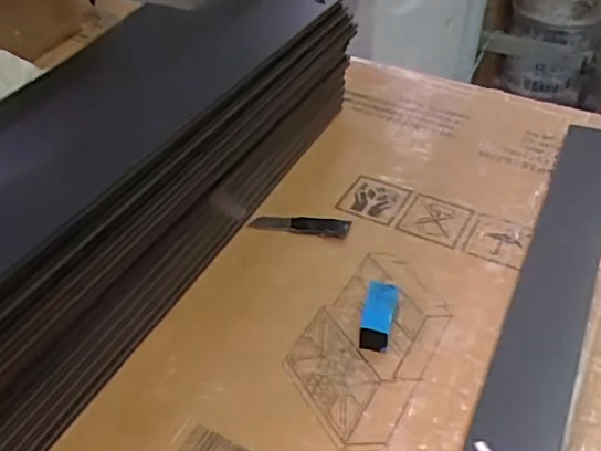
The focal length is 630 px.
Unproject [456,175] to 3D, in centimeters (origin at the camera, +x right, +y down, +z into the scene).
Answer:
(17.5, -5.6, 70.8)

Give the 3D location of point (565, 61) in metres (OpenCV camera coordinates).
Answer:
(0.984, -0.610, 2.359)

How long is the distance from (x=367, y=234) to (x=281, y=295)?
0.114 m

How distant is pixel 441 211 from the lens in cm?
65.8

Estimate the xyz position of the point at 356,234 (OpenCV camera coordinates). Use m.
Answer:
(0.055, 0.009, 0.627)

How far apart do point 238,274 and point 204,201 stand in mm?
74

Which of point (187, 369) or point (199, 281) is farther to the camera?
point (199, 281)

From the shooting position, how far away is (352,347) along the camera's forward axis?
52.7 cm

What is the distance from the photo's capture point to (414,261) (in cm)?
60.6

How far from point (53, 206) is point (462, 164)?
62.6cm

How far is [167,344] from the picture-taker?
0.526 m

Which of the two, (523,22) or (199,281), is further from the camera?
(523,22)

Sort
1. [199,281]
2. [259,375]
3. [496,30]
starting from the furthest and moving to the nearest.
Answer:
[496,30] > [199,281] > [259,375]

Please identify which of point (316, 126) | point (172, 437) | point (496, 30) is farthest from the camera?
point (496, 30)

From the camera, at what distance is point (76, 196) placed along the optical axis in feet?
3.264

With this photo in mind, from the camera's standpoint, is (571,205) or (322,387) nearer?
(322,387)

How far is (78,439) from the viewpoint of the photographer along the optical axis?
0.464 m

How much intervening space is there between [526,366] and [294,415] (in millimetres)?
443

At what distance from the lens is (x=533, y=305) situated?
2.693 feet

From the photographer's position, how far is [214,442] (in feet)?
1.517

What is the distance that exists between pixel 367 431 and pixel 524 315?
16.83 inches

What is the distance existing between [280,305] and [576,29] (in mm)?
2250

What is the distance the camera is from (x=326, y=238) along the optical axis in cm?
62.5
